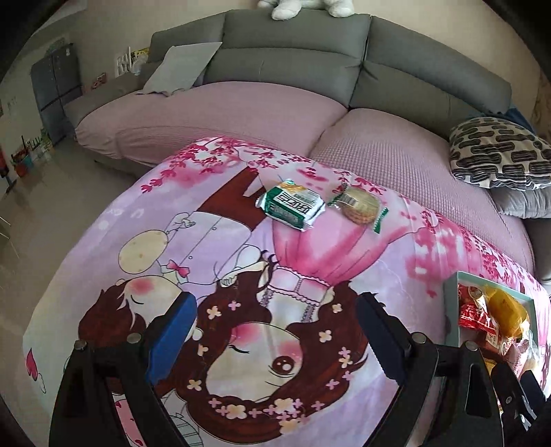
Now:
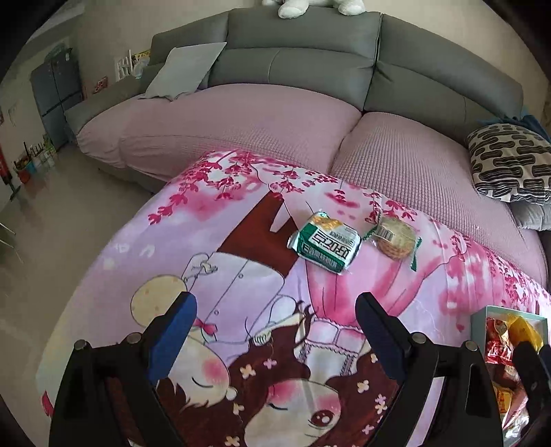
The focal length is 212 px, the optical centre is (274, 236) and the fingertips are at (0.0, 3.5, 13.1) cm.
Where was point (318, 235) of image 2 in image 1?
[283, 196]
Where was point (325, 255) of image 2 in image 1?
[288, 212]
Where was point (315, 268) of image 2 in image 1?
[281, 225]
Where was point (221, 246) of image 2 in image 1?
[200, 207]
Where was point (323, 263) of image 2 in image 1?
[287, 219]
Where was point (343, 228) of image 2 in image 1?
[306, 192]
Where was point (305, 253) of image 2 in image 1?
[272, 212]
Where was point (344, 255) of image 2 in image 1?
[304, 211]
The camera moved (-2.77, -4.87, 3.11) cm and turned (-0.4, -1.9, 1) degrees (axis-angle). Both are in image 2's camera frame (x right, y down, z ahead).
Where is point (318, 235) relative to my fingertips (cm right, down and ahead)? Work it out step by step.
In image 1: (283, 196)
Lens distortion: small
With the camera's turn undone = (283, 196) rotated by (0.4, 1.9, -1) degrees = (289, 194)
Shift in y = 194 - 235 = -41 px
Pixels from centre = 194 - 236 = -42 px
Depth = (focal length × move down - pixels from centre × move ahead) / shift = (212 × (-4.87) - (-42) × 3.11) / (-41) = (-1032.44 - (-130.62)) / (-41) = -901.82 / (-41) = 22.0 cm
Right of the camera = (x - centre x) × depth / focal length = (318 - 274) × 22.0 / 212 = 4.6 cm
Down from the camera = (y - centre y) × depth / focal length = (235 - 236) × 22.0 / 212 = -0.1 cm
From the fingertips = (right, down, depth) - fingertips = (4.6, -0.1, 22.0) - (0.0, 3.5, 13.1) = (4.6, -3.6, 8.9) cm
Would closing now pinch that exact spot? no
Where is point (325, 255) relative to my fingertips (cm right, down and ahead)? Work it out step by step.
In image 1: (288, 212)
Lens distortion: small
With the camera's turn undone = (288, 212) rotated by (0.4, 1.9, -1) degrees = (295, 210)
Shift in y = 210 - 255 = -45 px
Pixels from centre = 210 - 236 = -26 px
Depth = (focal length × move down - pixels from centre × move ahead) / shift = (212 × (-4.87) - (-26) × 3.11) / (-45) = (-1032.44 - (-80.86)) / (-45) = -951.58 / (-45) = 21.1 cm
Right of the camera ≈ 5.2 cm
Down from the camera ≈ 2.0 cm
From the fingertips = (right, down, depth) - fingertips = (5.2, 2.0, 21.1) - (0.0, 3.5, 13.1) = (5.2, -1.5, 8.0) cm
Would closing now pinch that exact spot? no
